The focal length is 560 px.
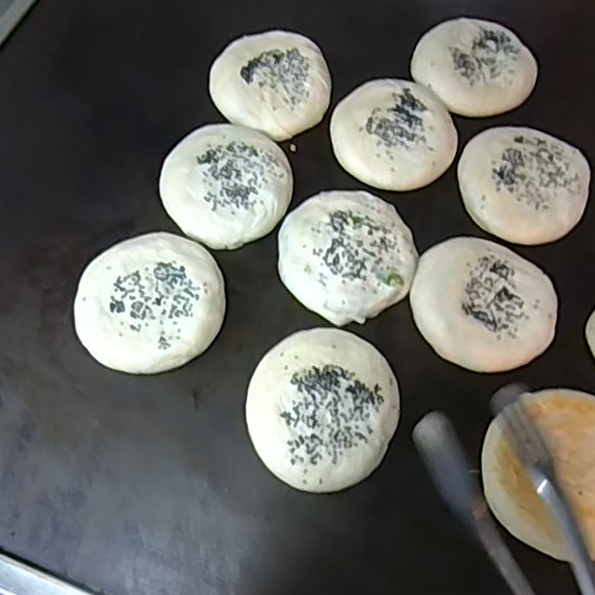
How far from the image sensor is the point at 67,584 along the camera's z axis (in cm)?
40.7

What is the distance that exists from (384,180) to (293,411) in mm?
237

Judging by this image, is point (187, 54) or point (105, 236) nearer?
point (105, 236)

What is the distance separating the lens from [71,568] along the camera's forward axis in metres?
0.41

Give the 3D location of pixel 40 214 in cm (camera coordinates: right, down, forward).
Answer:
(-23.9, -7.8, 52.3)

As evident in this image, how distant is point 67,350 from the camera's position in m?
0.48

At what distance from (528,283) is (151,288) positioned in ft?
1.06

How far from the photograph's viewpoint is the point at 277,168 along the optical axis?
527 mm

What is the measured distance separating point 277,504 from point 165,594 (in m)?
0.10

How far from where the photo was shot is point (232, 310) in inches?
19.37

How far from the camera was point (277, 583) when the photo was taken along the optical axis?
41.4 cm

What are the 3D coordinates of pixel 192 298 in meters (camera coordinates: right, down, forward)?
(-0.088, 0.001, 0.472)

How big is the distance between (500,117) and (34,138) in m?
0.47

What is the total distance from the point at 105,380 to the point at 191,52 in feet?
1.14

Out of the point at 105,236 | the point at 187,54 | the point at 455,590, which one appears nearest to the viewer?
the point at 455,590

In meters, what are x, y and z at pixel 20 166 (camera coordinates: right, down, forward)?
(-0.267, -0.126, 0.541)

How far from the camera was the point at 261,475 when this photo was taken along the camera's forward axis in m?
0.44

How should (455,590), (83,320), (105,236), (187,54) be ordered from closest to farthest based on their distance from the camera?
(455,590)
(83,320)
(105,236)
(187,54)

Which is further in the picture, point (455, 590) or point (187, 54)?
point (187, 54)

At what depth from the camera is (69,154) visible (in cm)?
55.0

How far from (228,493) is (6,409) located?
193mm

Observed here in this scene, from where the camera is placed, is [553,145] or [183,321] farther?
[553,145]

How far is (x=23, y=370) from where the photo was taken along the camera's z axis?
0.47 meters
